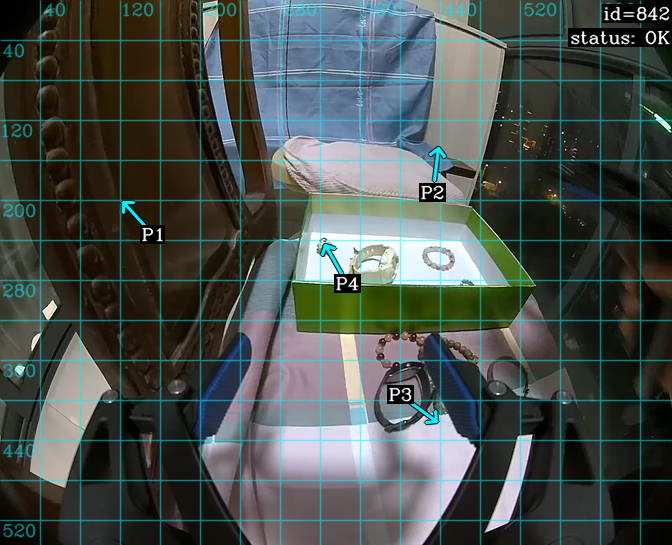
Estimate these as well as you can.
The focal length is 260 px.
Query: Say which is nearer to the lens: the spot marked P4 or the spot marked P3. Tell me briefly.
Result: The spot marked P3 is closest.
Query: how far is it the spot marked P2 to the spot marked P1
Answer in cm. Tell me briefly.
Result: 120.5 centimeters
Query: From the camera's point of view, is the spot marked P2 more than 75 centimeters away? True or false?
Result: True
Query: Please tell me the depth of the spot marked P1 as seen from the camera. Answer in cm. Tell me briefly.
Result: 9.1 centimeters or so.
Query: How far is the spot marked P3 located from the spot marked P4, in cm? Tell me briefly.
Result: Roughly 27.2 centimeters.
